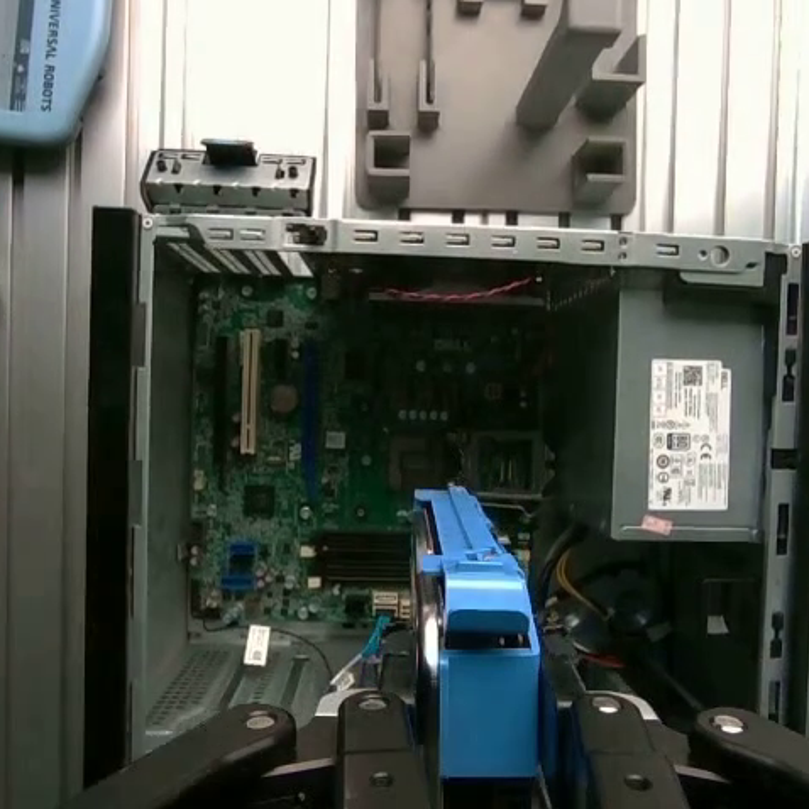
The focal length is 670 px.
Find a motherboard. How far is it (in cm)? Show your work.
Location: (339, 405)
Opposite edges: (193, 448), (548, 456)
Size in pixels = sqrt((548 - 193)^2 + (456 - 448)^2) = 355 px
Real size ≈ 24.8 cm
Depth = focal length * real size / size in pixels = 670 * 24.8 / 355 = 46.8 cm
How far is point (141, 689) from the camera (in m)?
0.327
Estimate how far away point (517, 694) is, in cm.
13.6
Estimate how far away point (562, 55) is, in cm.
38.3
